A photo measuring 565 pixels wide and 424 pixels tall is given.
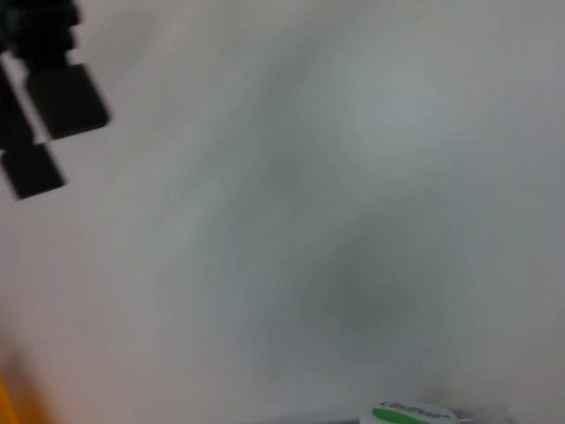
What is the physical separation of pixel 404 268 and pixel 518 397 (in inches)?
2.75

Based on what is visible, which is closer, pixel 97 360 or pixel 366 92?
pixel 366 92

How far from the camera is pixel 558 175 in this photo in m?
0.23

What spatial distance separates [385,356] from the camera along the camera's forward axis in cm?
24.8

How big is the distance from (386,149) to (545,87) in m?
0.07

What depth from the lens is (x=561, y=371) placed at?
0.21m

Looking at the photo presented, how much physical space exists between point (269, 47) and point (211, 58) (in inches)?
1.64

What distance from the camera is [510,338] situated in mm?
225

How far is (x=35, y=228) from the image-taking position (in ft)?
1.25

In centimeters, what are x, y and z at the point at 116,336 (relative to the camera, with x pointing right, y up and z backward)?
(-9.6, -7.3, -32.5)

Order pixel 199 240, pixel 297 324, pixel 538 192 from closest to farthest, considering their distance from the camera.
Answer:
pixel 538 192 < pixel 297 324 < pixel 199 240

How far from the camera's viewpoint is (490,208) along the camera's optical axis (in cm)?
24.1

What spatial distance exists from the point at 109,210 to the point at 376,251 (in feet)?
0.60

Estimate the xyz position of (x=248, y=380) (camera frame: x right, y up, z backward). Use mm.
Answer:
(-14, -86, -278)

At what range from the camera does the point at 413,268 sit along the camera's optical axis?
0.25 m

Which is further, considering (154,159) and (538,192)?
(154,159)

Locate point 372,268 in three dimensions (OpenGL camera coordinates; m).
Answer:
(0.046, -0.027, -0.260)

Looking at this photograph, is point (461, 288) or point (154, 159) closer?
point (461, 288)

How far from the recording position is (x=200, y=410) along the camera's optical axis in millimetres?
287

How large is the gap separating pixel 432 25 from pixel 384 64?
3.0cm

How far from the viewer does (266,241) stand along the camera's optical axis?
29.1 centimetres

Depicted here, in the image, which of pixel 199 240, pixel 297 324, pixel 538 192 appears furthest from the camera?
pixel 199 240

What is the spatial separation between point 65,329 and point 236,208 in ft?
0.47
